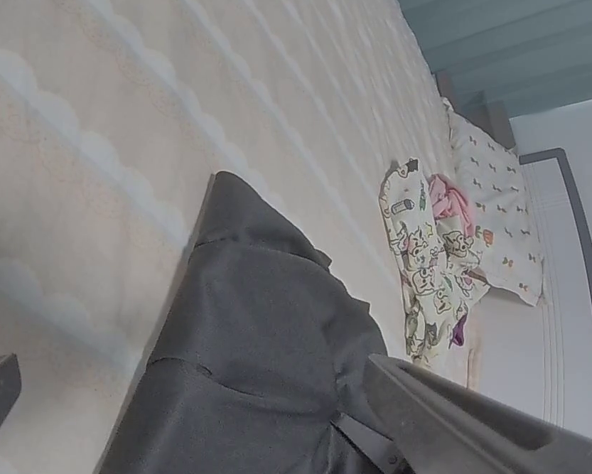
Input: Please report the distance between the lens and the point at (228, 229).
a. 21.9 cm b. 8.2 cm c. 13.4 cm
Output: a. 21.9 cm
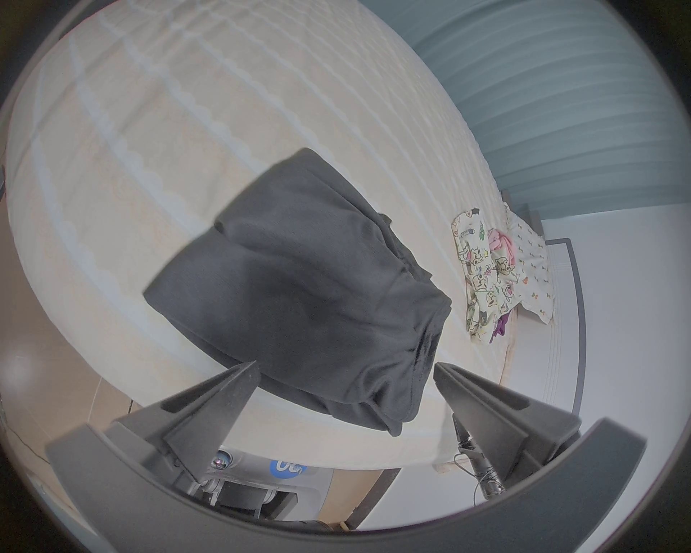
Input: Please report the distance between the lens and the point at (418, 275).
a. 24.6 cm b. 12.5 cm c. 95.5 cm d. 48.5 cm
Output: a. 24.6 cm
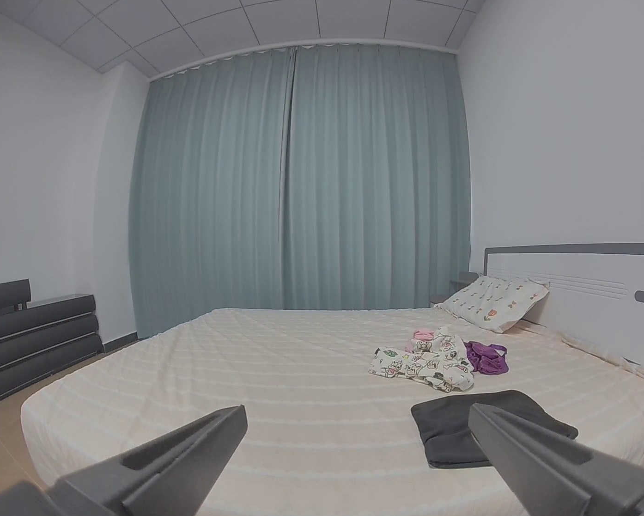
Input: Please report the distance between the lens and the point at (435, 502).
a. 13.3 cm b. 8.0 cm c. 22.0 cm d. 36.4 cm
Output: c. 22.0 cm
